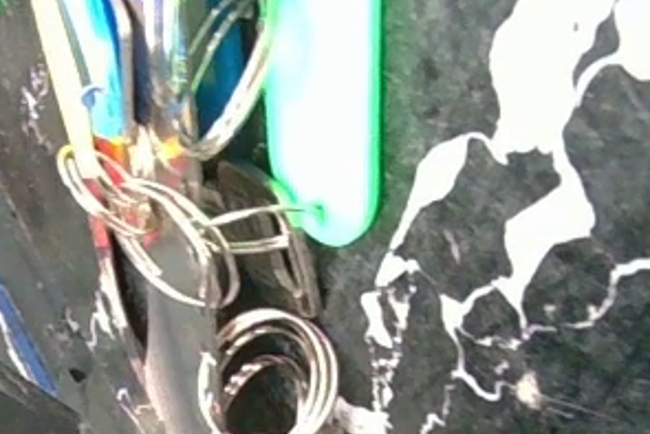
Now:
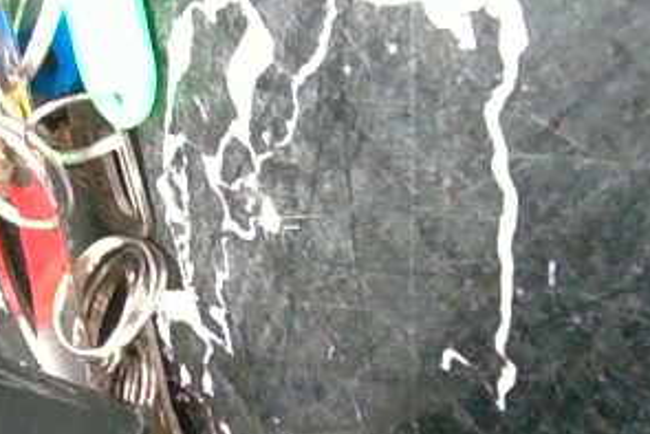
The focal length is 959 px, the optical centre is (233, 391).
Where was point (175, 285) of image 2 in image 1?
[359, 400]
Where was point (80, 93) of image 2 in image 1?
[277, 180]
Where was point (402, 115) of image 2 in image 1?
out of view
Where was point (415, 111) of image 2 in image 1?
out of view
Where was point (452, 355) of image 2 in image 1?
out of view
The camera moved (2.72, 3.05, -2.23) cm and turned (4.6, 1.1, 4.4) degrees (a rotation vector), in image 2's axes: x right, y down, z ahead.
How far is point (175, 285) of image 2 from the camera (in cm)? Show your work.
Same point in image 1: (359, 400)
Lens distortion: small
With the camera's turn undone = (359, 400) rotated by (-4.6, -1.1, -4.4) degrees = (344, 468)
Parallax in y = 468 - 285 = 183 px
Pixels from centre = 468 - 391 = 77 px
Depth = (focal length × move down - pixels from centre × move ahead) / parallax = (959 × 3.05 - 77 × (-2.23)) / 183 = (2924.95 - (-171.71)) / 183 = 3096.66 / 183 = 16.9 cm
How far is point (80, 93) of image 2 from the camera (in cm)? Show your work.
Same point in image 1: (277, 180)
Lens distortion: small
With the camera's turn undone = (277, 180) rotated by (-4.6, -1.1, -4.4) degrees = (245, 258)
Parallax in x = 245 - 80 = 165 px
Pixels from centre = 245 - 233 = 12 px
Depth = (focal length × move right - pixels from centre × move ahead) / parallax = (959 × 2.72 - 12 × (-2.23)) / 165 = (2608.48 - (-26.76)) / 165 = 2635.24 / 165 = 16.0 cm
